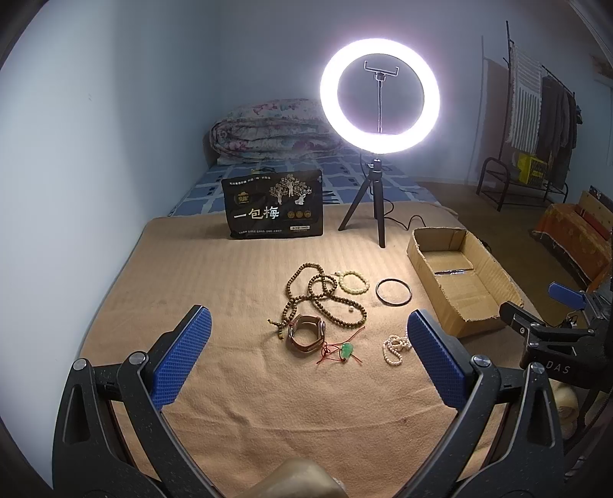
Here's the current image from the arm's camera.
(1) is the black snack bag at (264, 204) thinner than 260 mm across
(Y/N)
Solution: Y.
(2) distance from camera to the tan blanket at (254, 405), in millimetres? No need to be exact. Number only.
Solution: 255
(3) So how long's the black snack bag at (264, 204), in millimetres? No need to be exact. Number only.
Solution: 236
(4) The small tripod is how far from the camera, in millimetres? No need to be exact. Number only.
Solution: 516
